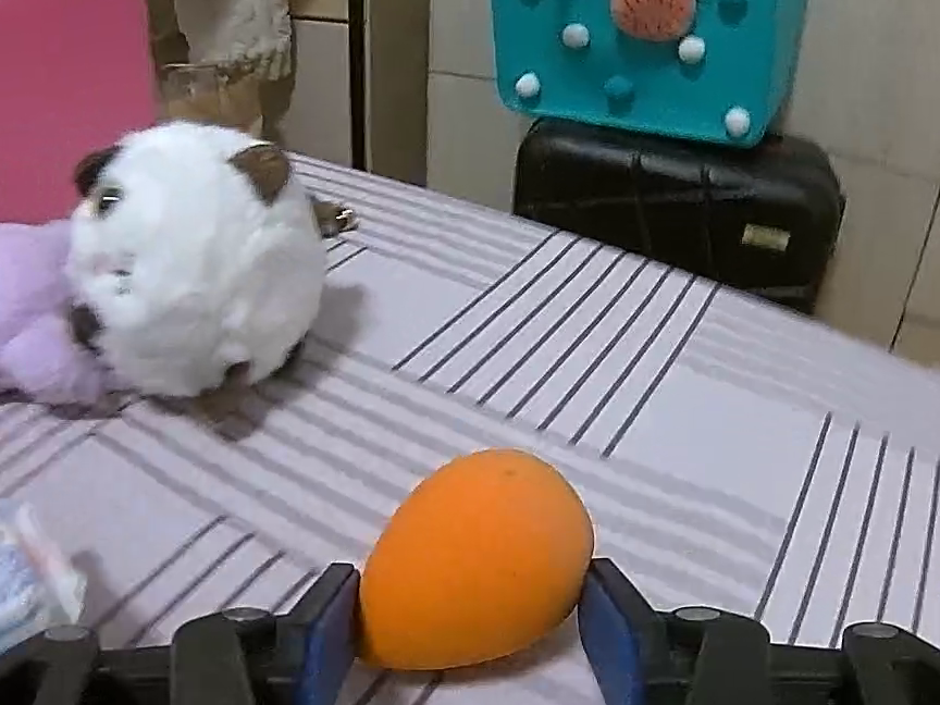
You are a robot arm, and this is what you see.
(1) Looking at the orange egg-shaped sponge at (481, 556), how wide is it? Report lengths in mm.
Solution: 40
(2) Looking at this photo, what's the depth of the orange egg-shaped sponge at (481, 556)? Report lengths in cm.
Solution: 13.9
